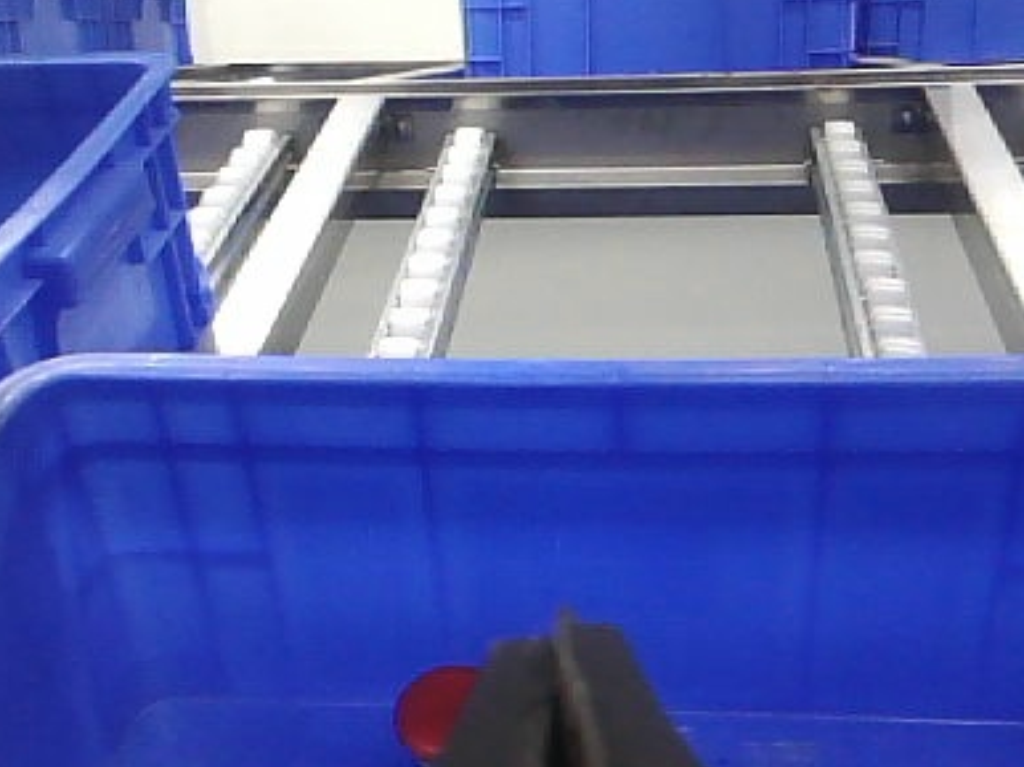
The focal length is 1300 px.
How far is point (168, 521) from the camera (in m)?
0.47
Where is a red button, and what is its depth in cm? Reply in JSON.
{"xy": [428, 704], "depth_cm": 42.0}
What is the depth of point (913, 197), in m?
0.94
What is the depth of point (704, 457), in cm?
43.4
